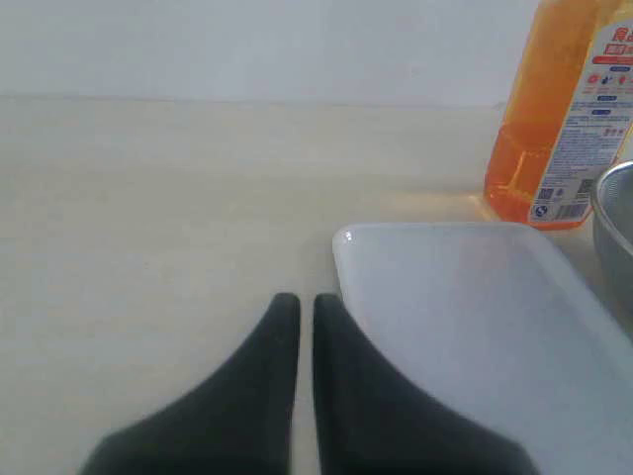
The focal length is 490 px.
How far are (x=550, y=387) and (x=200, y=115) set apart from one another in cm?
54.1

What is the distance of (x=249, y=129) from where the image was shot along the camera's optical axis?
65.1 centimetres

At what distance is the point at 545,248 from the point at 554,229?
35 mm

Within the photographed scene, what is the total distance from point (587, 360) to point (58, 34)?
703 millimetres

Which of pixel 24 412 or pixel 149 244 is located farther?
pixel 149 244

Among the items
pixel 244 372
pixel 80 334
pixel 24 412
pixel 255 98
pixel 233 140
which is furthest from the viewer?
pixel 255 98

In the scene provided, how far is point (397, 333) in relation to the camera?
14.07 inches

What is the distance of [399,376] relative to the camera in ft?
0.256

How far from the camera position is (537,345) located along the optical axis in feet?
1.159

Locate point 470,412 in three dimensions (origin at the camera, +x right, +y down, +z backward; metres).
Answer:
(0.097, 0.122, -0.306)

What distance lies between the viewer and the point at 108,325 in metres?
0.356

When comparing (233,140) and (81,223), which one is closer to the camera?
(81,223)

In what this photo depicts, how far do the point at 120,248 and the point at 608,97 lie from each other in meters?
0.418

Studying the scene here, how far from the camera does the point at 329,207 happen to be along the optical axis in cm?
49.9

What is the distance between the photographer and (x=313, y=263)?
1.387 feet

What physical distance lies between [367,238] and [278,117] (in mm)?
301

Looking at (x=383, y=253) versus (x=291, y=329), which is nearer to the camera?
(x=291, y=329)

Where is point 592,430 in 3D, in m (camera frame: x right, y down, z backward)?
(0.169, 0.131, -0.299)

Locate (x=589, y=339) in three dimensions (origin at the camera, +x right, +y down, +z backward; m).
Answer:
(0.201, 0.091, -0.360)

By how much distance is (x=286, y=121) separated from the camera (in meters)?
0.678

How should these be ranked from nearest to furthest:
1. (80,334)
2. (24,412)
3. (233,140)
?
(24,412) → (80,334) → (233,140)

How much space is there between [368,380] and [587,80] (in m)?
0.379

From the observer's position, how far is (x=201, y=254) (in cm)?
42.6
